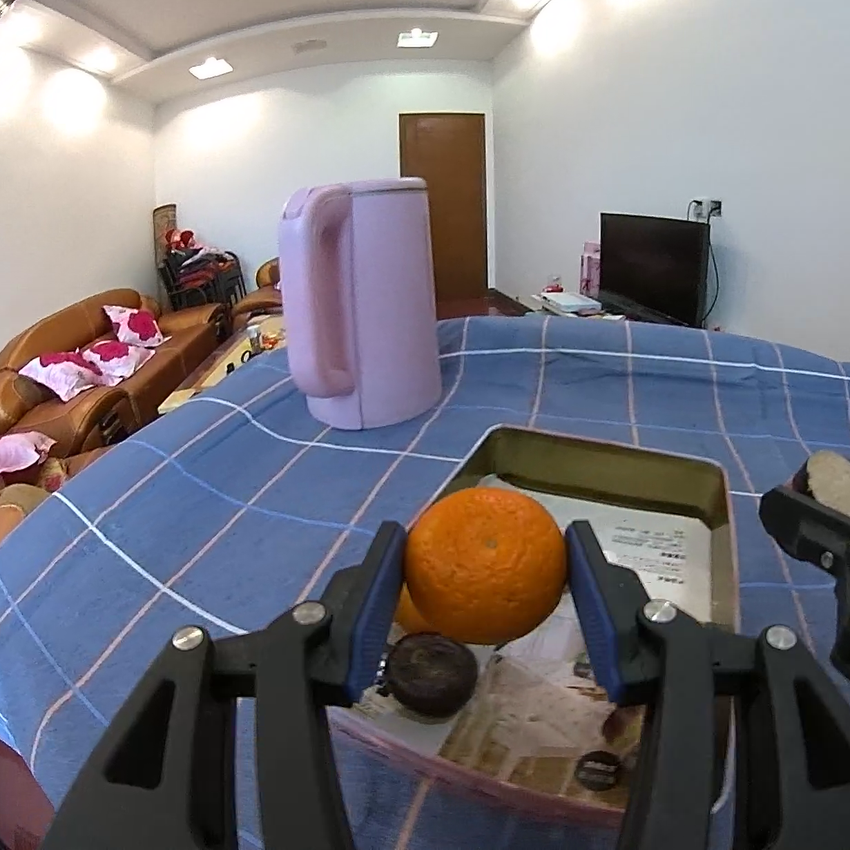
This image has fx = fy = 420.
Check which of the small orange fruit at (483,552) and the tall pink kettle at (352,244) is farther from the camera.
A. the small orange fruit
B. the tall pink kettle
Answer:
B
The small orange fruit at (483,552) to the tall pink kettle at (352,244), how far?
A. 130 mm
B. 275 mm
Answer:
B
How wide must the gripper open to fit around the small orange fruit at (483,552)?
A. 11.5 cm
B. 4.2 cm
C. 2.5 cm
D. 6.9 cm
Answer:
B
